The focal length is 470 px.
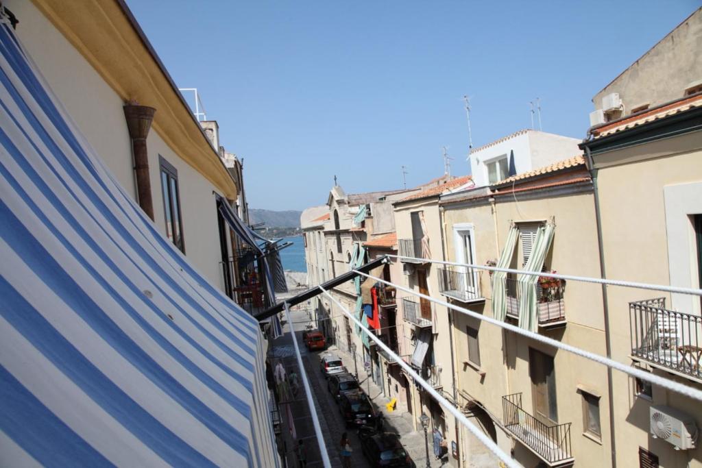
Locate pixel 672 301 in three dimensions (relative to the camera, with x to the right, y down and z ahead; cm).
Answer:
(598, 125, 874)

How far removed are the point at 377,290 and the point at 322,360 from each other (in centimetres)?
916

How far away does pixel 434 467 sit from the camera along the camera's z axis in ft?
58.0

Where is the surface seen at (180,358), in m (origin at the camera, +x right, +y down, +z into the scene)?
(-0.80, 0.58, 2.20)

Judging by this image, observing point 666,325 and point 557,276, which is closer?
point 557,276

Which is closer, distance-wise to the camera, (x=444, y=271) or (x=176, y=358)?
(x=176, y=358)

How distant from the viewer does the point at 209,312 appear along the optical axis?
11.0 feet

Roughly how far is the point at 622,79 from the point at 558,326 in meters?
8.10

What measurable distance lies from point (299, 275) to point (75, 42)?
242 ft

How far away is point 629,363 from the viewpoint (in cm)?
973

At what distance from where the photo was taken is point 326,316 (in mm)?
42969

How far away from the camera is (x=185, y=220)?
6906 millimetres

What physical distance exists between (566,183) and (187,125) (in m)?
8.66

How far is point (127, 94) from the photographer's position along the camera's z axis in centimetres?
451

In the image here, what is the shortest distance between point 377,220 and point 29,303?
25.4m

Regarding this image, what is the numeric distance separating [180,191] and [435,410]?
1739 cm

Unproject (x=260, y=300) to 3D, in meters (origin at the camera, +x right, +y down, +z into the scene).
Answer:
(-2.03, 1.50, 10.59)

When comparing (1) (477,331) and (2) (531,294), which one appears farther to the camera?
(1) (477,331)

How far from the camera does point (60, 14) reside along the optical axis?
308cm

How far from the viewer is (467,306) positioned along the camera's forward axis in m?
16.0

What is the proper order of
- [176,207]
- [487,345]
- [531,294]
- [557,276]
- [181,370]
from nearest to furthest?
[181,370] → [557,276] → [176,207] → [531,294] → [487,345]

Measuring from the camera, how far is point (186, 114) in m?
5.69

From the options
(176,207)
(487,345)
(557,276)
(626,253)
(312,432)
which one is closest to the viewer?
(557,276)
